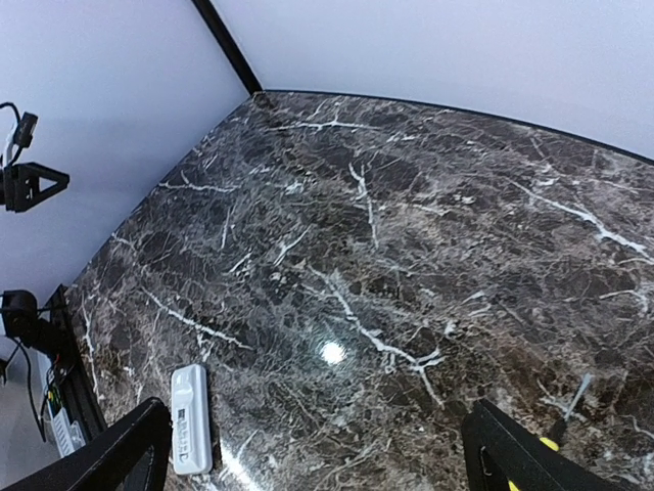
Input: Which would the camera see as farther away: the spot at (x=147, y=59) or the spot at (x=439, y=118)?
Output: The spot at (x=147, y=59).
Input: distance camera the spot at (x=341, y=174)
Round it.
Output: ~51 centimetres.
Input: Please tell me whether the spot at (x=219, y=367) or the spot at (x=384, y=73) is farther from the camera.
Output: The spot at (x=384, y=73).
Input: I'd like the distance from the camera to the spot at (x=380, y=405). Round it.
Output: ~30 centimetres.
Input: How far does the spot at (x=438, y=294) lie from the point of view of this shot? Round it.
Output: ~34 centimetres.
